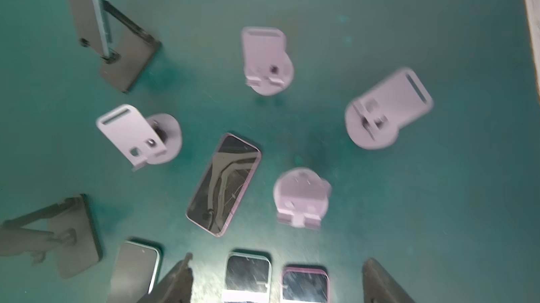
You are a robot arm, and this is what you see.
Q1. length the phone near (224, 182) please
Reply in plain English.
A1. About 149 millimeters, I think.

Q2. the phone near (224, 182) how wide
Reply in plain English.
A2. I'd say 74 millimeters.

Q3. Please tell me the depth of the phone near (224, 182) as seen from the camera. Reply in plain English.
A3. About 373 millimeters from the camera.

